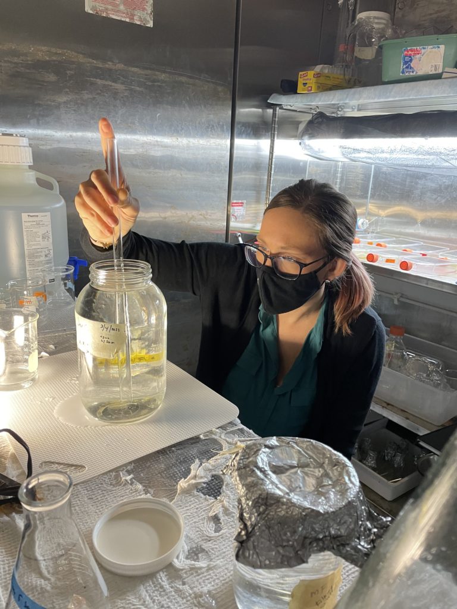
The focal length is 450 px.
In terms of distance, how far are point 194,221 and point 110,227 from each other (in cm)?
100

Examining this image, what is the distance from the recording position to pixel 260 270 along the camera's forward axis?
117 cm

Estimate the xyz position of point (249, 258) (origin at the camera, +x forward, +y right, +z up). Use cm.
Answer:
(123, 6, 13)

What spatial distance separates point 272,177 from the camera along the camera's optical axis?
209cm

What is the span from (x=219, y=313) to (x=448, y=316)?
1.04 m

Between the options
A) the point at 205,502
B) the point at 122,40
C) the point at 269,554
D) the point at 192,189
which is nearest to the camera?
the point at 269,554

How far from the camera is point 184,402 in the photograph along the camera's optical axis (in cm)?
82

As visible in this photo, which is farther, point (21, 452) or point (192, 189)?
point (192, 189)

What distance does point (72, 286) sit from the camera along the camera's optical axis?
1.36m

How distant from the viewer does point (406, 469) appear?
1.98 metres

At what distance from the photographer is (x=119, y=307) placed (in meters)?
0.80

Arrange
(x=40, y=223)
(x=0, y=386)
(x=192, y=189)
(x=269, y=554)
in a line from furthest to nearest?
(x=192, y=189), (x=40, y=223), (x=0, y=386), (x=269, y=554)

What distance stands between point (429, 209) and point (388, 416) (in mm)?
851

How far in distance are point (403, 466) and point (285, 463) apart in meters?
1.80

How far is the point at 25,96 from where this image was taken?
1.39 meters

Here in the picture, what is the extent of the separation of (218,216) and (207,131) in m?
0.36

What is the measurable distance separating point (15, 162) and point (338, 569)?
1.18 m

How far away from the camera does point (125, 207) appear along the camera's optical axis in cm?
105

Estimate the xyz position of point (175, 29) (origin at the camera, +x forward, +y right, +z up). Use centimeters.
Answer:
(165, -20, 102)

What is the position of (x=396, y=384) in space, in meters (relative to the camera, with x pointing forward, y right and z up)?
(1.79, 0.67, -0.32)

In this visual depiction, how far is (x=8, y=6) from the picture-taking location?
1301 millimetres

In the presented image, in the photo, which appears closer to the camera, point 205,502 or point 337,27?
point 205,502

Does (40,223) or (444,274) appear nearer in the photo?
(40,223)
